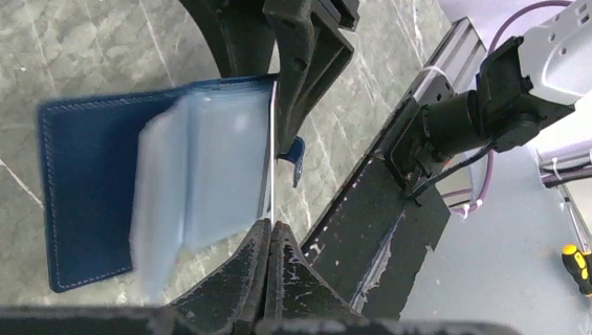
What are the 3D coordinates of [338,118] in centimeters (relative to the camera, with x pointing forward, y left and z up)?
(43.0, -4.0, 4.6)

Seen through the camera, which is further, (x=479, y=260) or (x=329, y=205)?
(x=479, y=260)

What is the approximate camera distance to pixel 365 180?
1.410ft

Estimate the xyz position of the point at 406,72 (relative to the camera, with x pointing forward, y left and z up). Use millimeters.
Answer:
(542, -131, 113)

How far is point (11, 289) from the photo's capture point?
8.59 inches

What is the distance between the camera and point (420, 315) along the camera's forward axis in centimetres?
42.7

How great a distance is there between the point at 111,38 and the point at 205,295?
25.5 cm

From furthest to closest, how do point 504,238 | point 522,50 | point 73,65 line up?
point 504,238
point 522,50
point 73,65

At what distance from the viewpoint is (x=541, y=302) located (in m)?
0.628

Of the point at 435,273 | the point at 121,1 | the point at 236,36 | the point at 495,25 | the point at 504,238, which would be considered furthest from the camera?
the point at 495,25

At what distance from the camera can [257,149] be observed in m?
0.271

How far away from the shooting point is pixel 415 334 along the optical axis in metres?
0.033

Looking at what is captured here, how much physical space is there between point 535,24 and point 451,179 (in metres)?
0.315

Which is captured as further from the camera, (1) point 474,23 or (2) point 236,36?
(1) point 474,23

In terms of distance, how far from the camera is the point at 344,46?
273 millimetres

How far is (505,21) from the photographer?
69.6cm

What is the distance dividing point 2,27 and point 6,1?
0.056ft

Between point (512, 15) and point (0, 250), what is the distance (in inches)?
28.07

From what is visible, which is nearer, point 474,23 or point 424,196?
point 424,196

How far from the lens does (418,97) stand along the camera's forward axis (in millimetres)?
536

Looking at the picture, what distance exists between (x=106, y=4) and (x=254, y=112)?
0.133 meters

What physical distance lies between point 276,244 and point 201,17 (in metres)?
0.160

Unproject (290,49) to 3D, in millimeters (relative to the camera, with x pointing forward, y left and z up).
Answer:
(228, 3, 59)
